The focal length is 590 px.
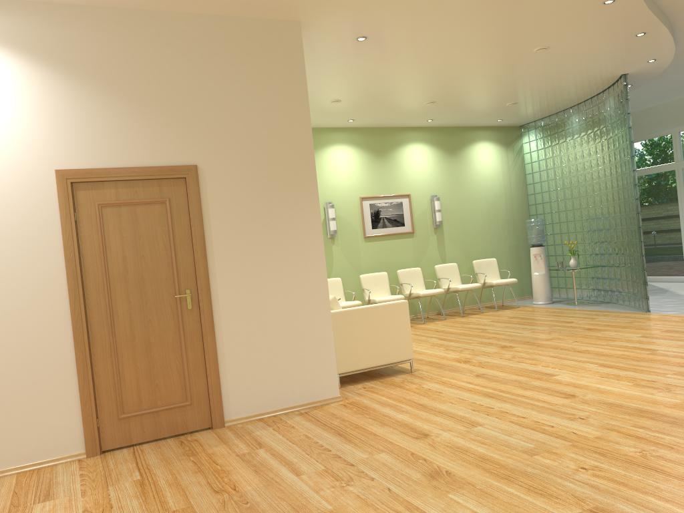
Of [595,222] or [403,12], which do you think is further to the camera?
[595,222]

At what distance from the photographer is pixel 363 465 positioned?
3.61 m

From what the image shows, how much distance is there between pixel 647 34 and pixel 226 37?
4706 millimetres

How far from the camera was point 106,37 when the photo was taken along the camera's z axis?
14.8 ft

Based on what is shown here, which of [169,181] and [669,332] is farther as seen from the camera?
[669,332]

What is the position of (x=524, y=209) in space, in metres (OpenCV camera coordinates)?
(3.53, -0.91, 11.47)

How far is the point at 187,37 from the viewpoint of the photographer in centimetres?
476

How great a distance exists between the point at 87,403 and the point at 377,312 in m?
2.75

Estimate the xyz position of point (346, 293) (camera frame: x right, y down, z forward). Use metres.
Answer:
(0.07, 0.61, 9.81)

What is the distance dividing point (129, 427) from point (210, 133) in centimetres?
238

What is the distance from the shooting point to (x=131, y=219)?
179 inches

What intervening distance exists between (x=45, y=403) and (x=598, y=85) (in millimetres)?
8263

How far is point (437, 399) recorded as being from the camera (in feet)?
16.2

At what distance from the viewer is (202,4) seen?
4.64 m

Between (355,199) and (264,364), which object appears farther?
(355,199)

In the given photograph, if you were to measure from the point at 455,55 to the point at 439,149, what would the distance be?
413 centimetres

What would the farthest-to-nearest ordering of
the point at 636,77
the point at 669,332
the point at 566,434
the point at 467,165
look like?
the point at 467,165 → the point at 636,77 → the point at 669,332 → the point at 566,434

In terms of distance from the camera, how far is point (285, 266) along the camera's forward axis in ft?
16.6

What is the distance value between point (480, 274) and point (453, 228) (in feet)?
3.20

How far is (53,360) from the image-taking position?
427cm

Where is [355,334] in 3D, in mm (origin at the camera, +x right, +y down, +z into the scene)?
(127, 758, 5773)

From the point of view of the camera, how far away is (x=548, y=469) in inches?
129

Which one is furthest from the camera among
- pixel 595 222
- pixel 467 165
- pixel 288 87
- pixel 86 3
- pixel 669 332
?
pixel 467 165
